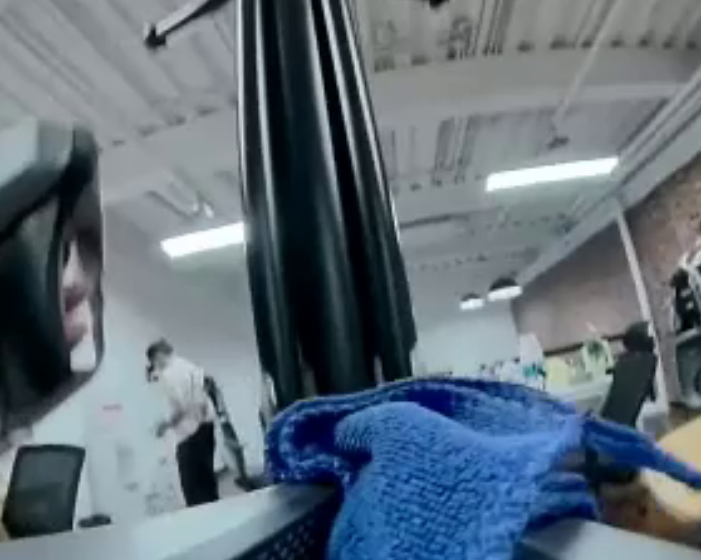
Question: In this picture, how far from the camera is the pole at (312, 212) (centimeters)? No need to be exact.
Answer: The depth is 17 centimeters.

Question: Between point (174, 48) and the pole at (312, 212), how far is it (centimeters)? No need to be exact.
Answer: About 256 centimeters apart.

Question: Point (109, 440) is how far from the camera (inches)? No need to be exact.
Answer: I'd estimate 125 inches.

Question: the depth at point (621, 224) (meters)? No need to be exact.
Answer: Roughly 4.07 meters from the viewpoint.

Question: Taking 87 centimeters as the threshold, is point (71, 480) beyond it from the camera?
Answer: Yes

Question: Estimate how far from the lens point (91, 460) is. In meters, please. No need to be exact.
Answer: Somewhere near 2.91 meters.

